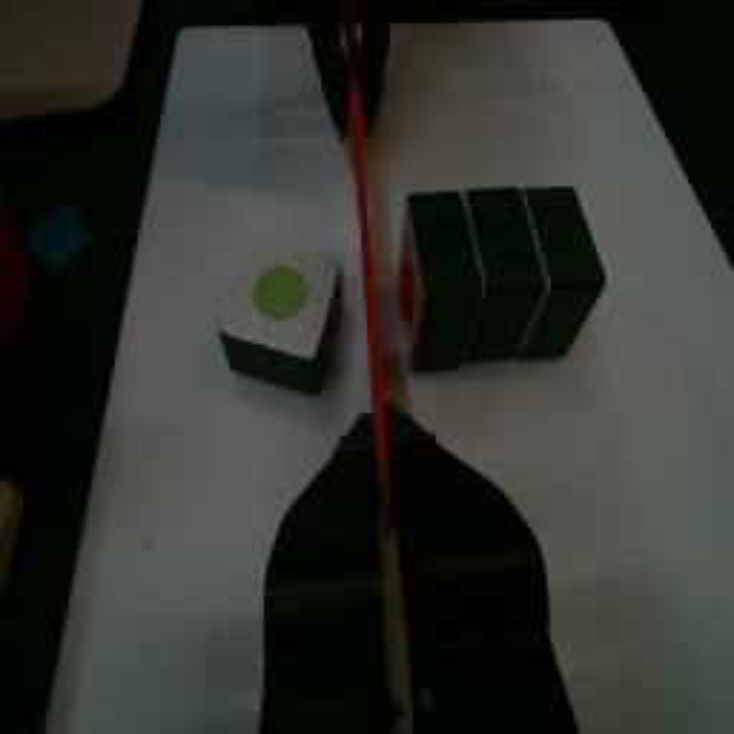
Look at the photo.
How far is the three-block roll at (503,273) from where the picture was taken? 14.9 centimeters
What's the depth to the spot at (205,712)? 12.9 centimeters
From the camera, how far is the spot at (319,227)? 20.6 centimeters
